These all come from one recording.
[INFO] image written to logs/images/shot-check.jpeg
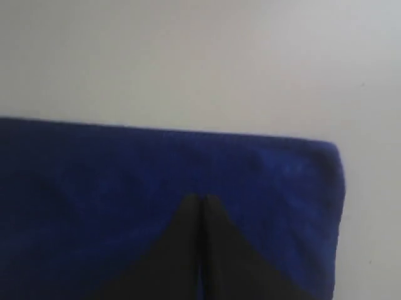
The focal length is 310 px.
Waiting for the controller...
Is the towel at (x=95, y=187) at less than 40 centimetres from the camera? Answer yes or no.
yes

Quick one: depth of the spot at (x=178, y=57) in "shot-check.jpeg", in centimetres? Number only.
21.1

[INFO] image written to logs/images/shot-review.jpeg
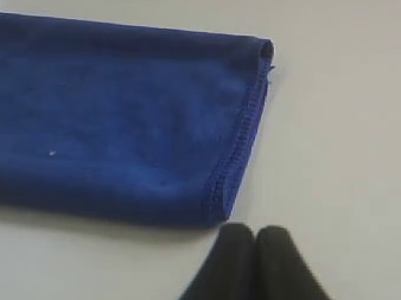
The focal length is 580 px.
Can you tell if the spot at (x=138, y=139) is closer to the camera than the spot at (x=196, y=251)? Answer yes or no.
no

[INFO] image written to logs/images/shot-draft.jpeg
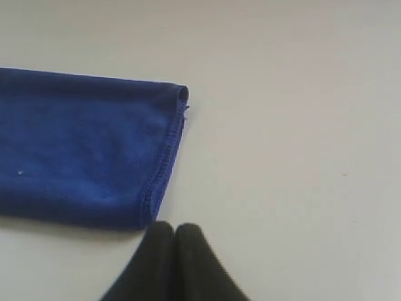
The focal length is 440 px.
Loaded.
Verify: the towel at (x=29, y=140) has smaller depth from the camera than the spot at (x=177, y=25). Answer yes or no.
yes

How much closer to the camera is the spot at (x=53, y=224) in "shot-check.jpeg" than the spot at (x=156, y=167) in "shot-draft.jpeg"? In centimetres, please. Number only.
15.9

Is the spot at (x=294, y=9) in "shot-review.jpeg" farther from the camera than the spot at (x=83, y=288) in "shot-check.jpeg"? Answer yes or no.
yes

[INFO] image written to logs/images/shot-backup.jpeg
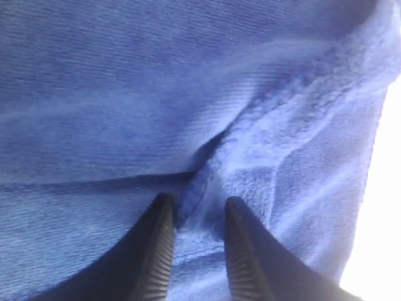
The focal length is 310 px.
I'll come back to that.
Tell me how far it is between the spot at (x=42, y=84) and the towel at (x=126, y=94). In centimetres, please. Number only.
2.3

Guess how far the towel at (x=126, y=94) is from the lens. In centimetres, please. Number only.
9.7

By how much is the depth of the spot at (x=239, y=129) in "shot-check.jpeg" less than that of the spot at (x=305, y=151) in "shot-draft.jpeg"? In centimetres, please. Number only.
16.8

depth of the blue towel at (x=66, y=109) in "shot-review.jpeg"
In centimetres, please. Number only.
39.1

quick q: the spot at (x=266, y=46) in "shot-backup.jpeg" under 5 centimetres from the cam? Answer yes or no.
no

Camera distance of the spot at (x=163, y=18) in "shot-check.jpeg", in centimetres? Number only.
21.2

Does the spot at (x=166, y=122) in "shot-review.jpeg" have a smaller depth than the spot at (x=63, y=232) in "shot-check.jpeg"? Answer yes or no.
no

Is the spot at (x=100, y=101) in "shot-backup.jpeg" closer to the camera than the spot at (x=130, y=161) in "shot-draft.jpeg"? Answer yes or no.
yes

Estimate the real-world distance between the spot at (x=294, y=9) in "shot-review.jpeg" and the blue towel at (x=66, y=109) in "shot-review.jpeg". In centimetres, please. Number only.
20.7

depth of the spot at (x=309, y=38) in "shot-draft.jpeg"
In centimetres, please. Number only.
53.3

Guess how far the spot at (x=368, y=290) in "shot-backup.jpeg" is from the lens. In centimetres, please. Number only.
19.2

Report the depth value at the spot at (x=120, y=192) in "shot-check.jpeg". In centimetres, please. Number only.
19.5

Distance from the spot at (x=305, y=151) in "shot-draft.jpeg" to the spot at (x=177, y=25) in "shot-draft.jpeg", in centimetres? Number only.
27.4

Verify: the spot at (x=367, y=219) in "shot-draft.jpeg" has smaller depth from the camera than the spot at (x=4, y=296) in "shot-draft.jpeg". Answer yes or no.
no

